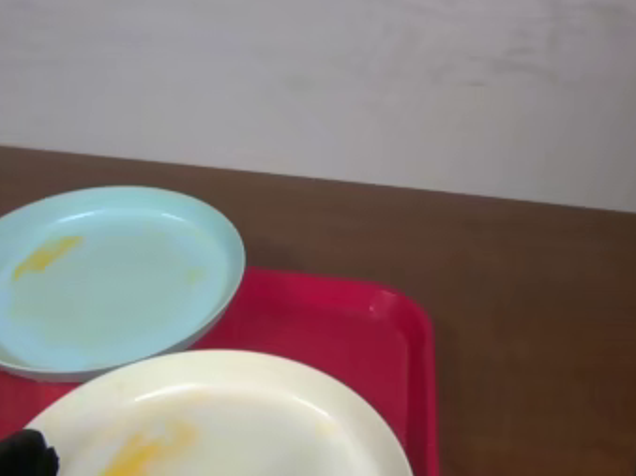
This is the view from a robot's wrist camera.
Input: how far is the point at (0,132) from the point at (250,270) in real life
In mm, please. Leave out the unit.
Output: 385
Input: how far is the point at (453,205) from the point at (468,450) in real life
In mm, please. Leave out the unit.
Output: 316
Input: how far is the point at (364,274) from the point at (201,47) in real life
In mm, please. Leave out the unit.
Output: 281
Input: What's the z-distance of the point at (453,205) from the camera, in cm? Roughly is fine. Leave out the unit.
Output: 60
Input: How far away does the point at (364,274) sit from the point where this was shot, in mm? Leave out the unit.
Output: 474
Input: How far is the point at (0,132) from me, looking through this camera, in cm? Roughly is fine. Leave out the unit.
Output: 65
